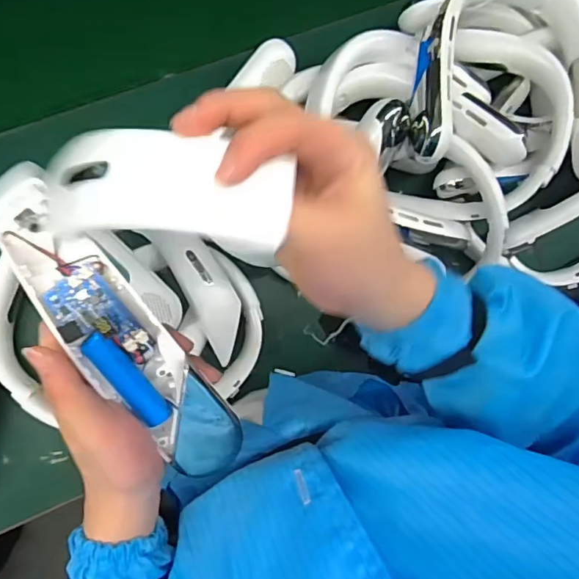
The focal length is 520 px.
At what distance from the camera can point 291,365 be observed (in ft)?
1.828

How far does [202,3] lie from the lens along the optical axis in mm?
848

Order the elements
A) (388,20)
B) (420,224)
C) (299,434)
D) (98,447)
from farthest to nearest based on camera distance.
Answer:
1. (388,20)
2. (420,224)
3. (299,434)
4. (98,447)

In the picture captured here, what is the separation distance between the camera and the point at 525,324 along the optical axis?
0.296 m

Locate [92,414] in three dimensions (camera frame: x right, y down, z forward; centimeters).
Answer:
(-10.2, 6.5, 26.6)

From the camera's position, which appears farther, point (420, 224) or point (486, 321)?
point (420, 224)

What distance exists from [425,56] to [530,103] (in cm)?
24.3

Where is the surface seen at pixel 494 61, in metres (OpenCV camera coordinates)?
(0.218, -0.240, 0.574)

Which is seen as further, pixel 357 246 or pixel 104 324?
pixel 104 324

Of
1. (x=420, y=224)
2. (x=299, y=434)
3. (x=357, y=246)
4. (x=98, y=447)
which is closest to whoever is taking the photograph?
(x=357, y=246)

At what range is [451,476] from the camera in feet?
0.880

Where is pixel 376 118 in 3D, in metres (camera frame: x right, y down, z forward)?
(0.074, -0.144, 0.456)

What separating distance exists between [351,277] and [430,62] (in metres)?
0.315

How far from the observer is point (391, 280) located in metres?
0.256

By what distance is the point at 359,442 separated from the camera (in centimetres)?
31.9

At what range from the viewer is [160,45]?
862mm

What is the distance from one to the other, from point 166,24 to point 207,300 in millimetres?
537

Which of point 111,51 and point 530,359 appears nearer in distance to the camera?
point 530,359

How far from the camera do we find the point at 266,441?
40.9 cm

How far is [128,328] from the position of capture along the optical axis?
0.297 meters

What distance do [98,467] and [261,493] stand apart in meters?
0.092

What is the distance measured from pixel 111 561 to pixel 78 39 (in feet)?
2.615

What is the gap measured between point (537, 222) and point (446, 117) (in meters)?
0.241
